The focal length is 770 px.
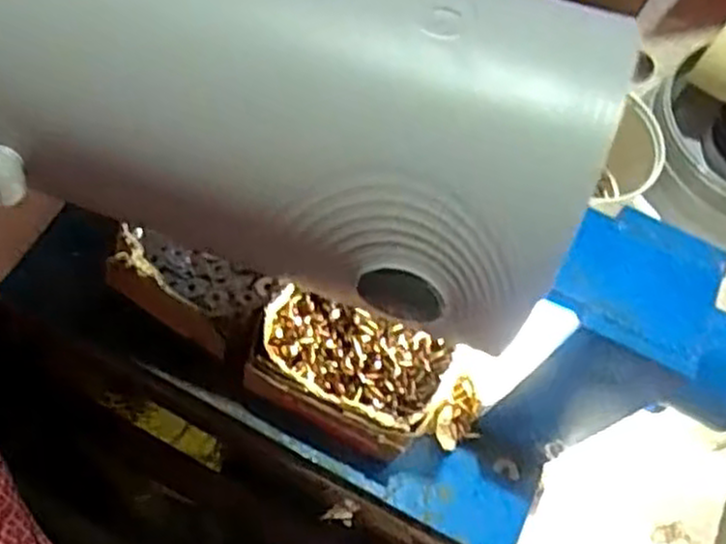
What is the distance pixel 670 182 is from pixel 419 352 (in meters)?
0.229

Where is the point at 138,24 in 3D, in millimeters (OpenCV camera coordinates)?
(-104, -114, 348)

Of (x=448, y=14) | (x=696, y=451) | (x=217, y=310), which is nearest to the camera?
(x=448, y=14)

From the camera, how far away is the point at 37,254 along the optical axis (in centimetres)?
49.7

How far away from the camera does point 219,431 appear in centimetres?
49.2

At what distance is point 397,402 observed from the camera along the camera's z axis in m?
0.438

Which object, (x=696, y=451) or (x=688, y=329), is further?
(x=696, y=451)

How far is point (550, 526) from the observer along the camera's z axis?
0.480 metres

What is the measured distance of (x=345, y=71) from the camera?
0.321 metres

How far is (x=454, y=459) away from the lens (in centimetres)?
47.3

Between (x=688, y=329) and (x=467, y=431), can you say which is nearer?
(x=688, y=329)

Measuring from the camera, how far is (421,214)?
311 mm

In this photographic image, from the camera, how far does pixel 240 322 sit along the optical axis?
446 millimetres

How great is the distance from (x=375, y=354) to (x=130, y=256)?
0.515 ft

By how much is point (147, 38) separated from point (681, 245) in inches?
10.34

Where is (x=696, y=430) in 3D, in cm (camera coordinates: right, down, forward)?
(20.9, 10.0, 51.2)

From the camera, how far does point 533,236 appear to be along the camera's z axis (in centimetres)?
31.4

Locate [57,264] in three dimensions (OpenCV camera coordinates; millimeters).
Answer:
(-205, -5, 497)

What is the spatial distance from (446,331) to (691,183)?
0.959 ft

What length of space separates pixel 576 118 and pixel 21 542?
0.498 metres

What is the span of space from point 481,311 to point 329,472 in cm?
17.9

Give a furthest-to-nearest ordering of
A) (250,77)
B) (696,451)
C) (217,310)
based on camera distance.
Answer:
(696,451)
(217,310)
(250,77)

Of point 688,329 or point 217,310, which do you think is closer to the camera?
point 688,329
